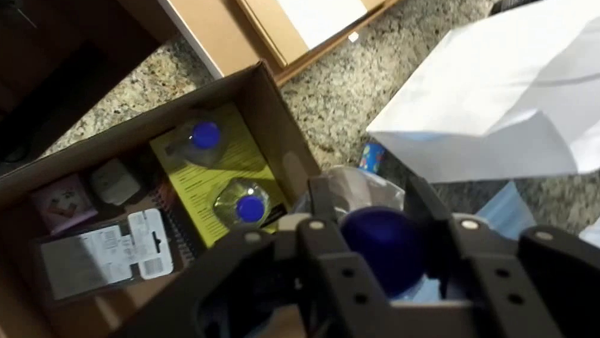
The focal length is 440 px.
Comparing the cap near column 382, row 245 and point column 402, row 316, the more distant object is the cap near column 382, row 245.
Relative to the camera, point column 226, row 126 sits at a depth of 653 mm.
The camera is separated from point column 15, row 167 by 1316 mm.
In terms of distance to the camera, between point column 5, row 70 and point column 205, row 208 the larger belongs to point column 5, row 70.
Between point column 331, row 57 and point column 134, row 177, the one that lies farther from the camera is point column 331, row 57.
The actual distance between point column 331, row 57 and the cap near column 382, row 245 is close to 659 mm.
